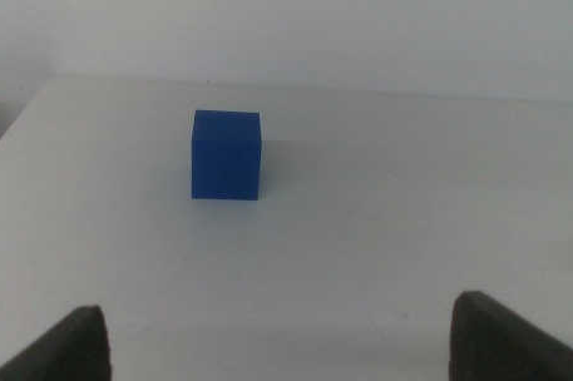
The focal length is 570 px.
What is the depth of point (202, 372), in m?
0.30
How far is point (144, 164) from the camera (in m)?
0.48
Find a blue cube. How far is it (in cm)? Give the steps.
Pixel: (226, 133)
Edges: (225, 198), (227, 111)
Size in pixels = sqrt((227 - 225)**2 + (198 - 111)**2) = 87 px
True size ~ 6.9 cm
Distance from the camera = focal length * true size / size in pixels = 570 * 6.9 / 87 = 45.2 cm
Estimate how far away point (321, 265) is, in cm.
37.9
